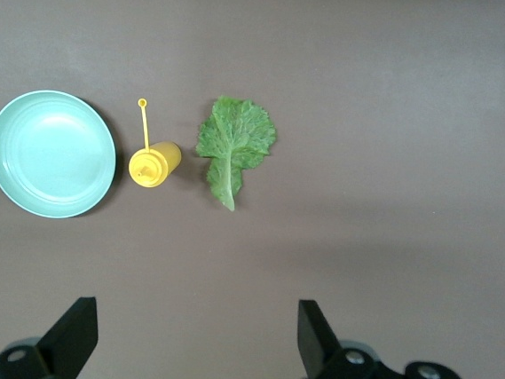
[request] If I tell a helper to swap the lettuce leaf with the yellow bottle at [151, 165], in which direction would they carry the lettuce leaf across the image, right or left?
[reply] Left.
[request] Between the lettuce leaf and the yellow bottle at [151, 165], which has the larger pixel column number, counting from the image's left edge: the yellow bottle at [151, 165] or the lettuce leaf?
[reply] The lettuce leaf.
